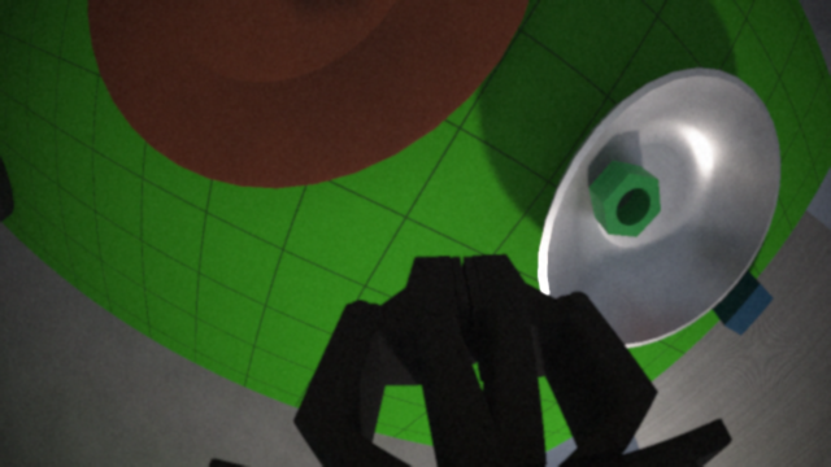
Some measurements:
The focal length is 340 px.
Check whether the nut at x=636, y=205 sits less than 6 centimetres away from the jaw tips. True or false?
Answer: false
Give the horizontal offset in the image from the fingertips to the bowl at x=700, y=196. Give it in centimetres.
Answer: 15 centimetres right
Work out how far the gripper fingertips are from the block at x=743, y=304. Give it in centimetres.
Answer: 23 centimetres
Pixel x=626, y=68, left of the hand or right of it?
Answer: right
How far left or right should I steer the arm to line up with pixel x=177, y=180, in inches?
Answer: 6 inches left
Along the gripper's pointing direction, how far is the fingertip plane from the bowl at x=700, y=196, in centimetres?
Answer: 7 centimetres
